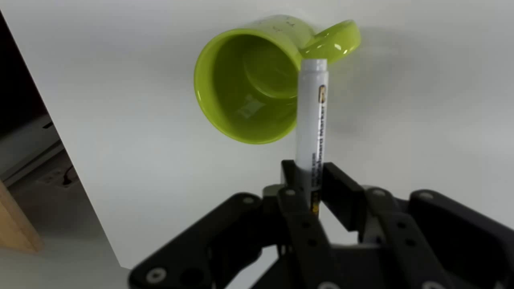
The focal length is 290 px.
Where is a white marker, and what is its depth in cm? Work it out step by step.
Pixel: (313, 77)
Endpoints: (296, 135), (324, 137)
Size in the image = √((324 - 296)² + (137 - 135)²) = 28 px
Physical size ≈ 1.5 cm
Depth = focal length × physical size / size in the image = 290 × 1.5 / 28 = 15.5 cm
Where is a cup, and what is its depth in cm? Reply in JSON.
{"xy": [247, 68], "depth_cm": 29.3}
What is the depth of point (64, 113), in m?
0.433
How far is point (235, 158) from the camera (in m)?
0.370
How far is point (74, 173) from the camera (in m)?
1.351
